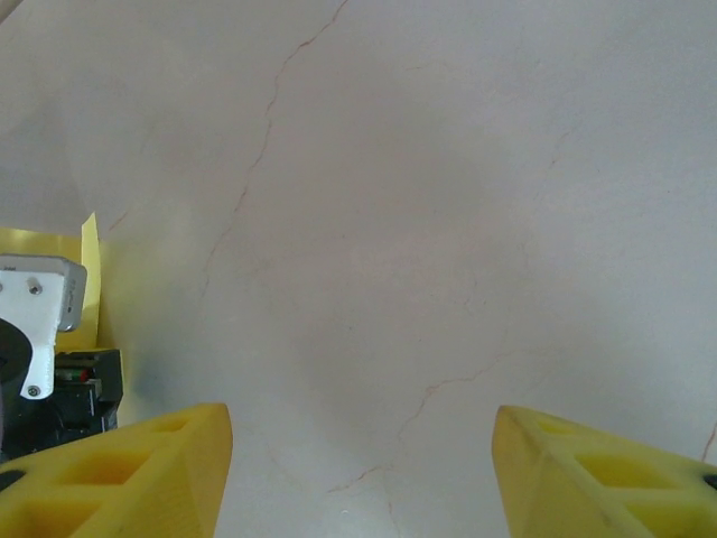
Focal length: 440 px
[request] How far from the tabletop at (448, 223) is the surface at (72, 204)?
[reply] 34.2 cm
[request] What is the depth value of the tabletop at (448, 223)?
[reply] 21.3 cm
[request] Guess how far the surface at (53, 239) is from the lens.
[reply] 39.2 cm
